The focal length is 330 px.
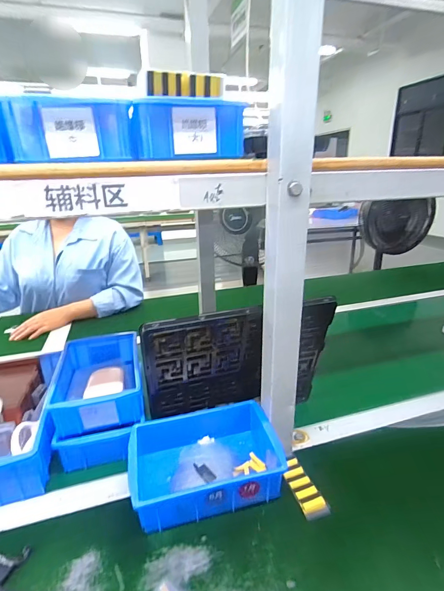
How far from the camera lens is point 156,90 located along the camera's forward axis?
0.36m

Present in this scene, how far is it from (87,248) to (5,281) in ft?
1.12

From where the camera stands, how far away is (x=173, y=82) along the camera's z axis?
36.6 cm

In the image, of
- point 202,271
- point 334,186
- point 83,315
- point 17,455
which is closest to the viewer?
point 17,455

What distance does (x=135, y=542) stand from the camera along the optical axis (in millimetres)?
399

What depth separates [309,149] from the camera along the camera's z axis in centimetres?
36.1

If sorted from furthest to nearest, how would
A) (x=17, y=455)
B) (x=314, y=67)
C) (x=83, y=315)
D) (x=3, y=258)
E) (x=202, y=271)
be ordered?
1. (x=3, y=258)
2. (x=83, y=315)
3. (x=202, y=271)
4. (x=17, y=455)
5. (x=314, y=67)

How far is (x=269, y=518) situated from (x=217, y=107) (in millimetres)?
507

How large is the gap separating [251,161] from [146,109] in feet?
0.42

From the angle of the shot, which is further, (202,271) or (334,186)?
(334,186)

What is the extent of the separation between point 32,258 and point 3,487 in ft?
2.65

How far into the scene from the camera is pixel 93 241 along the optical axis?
1.08m

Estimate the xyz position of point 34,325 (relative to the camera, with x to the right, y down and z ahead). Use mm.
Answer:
(-536, 85, 937)

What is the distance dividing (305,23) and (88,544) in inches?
24.54

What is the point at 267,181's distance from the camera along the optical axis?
0.40 m

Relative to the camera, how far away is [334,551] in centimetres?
38.5

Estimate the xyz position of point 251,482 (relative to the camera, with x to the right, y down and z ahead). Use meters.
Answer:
(0.038, 0.239, 0.418)

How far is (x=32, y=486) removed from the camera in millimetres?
455

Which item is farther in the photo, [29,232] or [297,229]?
[29,232]

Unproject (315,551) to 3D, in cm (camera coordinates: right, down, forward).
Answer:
(10.9, 29.8, 38.1)

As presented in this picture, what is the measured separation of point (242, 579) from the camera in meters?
0.36

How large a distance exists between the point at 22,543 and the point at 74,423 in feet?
0.47

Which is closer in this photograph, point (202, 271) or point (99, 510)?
point (99, 510)
